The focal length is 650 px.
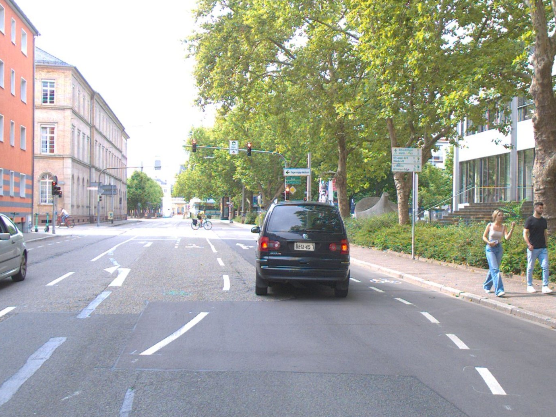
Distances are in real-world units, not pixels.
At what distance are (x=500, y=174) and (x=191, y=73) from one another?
2201 centimetres

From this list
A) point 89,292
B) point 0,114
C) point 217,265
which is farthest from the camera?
point 0,114

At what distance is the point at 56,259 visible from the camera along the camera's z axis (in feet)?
68.1

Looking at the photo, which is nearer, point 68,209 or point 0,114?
point 0,114

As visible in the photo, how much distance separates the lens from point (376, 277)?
16565 mm

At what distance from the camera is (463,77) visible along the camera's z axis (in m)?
17.3

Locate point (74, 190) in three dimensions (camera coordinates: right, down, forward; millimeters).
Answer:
(-19018, -1627, 62249)

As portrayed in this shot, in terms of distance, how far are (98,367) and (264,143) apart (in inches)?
2264

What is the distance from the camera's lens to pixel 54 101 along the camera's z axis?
59606 mm

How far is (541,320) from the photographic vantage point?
1004 cm

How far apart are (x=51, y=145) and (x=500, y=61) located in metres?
50.4

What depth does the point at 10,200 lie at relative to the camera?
3761 centimetres

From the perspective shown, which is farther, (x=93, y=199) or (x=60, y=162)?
(x=93, y=199)

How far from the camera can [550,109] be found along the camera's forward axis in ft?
49.0

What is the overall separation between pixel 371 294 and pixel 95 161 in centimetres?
6606

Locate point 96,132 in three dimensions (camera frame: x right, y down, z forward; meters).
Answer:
(-20.25, -8.13, 74.01)

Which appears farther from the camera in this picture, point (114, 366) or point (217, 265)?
point (217, 265)

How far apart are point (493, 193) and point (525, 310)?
29.0m

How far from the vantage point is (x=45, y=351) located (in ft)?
23.4

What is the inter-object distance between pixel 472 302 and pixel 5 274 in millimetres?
8923

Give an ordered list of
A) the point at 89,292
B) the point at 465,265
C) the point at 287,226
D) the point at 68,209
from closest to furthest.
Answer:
the point at 287,226
the point at 89,292
the point at 465,265
the point at 68,209

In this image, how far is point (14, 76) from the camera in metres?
38.4

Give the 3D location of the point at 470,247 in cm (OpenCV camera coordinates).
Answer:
(521, 102, 1737)
